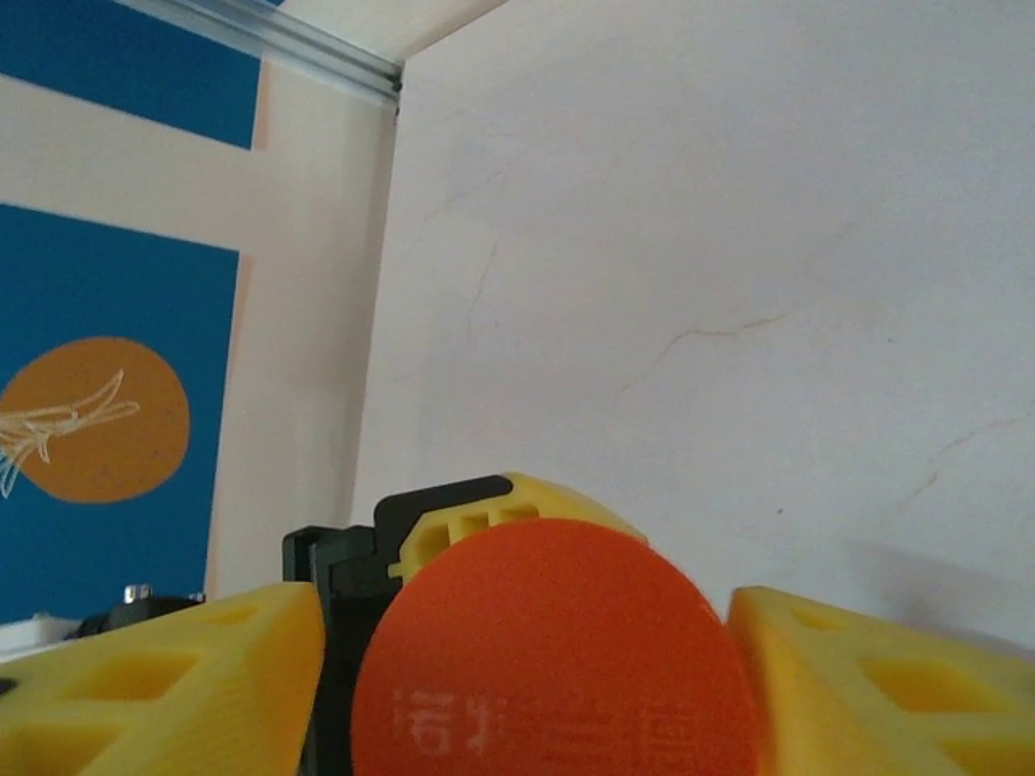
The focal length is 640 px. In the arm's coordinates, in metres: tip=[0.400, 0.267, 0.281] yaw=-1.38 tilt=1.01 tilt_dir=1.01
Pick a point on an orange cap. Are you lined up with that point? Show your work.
Orange cap: at (552, 647)
Where the gripper would land, going straight down: (523, 615)
Offset right in the image ≈ 0.019 m
Offset up in the image ≈ 0.001 m
Image right, in the arm's axes = (cos(yaw), sin(yaw)) = (cos(-1.38), sin(-1.38)) = (0.190, -0.982)
Image up, in the arm's axes = (-sin(yaw), cos(yaw)) = (0.982, 0.190)
Move = offset right · image right + offset up · image up = 0.019 · (0.190, -0.982) + 0.001 · (0.982, 0.190) = (0.005, -0.018) m
New position = tip + move = (0.400, 0.267) + (0.005, -0.018) = (0.405, 0.249) m
Distance to move = √(0.005² + (-0.018)²) = 0.019 m
Lined up (within 0.02 m)? 0.019 < 0.02, so yes
